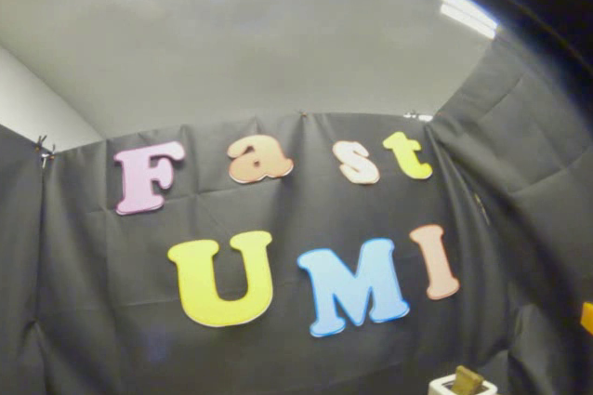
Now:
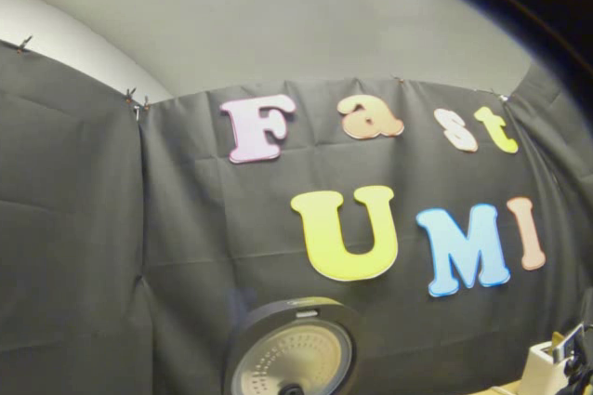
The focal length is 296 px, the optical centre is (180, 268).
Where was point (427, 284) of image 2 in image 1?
[308, 325]
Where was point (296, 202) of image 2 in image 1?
[172, 252]
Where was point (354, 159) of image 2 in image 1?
[236, 204]
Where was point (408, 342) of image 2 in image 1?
[291, 382]
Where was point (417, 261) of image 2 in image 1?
[298, 303]
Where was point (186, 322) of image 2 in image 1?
[73, 364]
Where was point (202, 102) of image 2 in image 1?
[100, 152]
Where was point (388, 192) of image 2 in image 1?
[266, 237]
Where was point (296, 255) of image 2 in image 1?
[172, 303]
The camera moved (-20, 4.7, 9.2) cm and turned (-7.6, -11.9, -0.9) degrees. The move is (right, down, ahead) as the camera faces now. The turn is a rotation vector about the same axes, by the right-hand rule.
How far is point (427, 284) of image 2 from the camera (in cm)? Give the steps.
Same point in image 1: (308, 325)
Lens distortion: too large to triangulate
Depth ≈ 70.8 cm
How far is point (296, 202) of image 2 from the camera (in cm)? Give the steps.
Same point in image 1: (172, 252)
Lens distortion: too large to triangulate
Depth ≈ 90.9 cm
